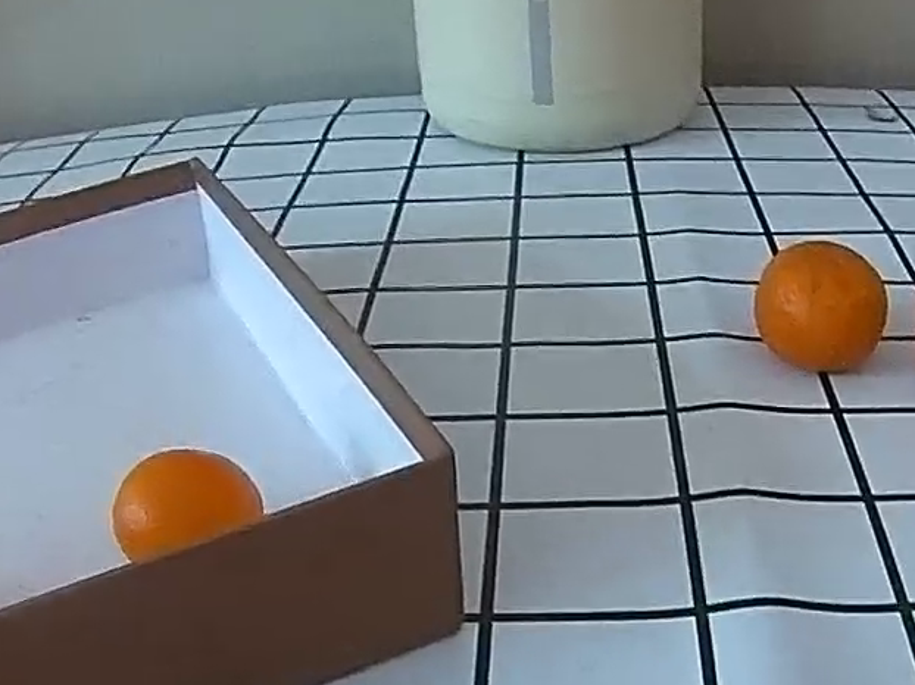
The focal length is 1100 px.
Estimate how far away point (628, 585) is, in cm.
24.2
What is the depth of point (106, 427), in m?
0.303
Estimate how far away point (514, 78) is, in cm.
43.5
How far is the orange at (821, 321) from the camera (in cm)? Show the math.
Physical size ≈ 3.7 cm
Edges: (821, 241), (821, 372)
Apparent size = 372 - 241 = 131 px
Distance from the camera = focal length × physical size / apparent size = 1100 × 3.7 / 131 = 31.1 cm
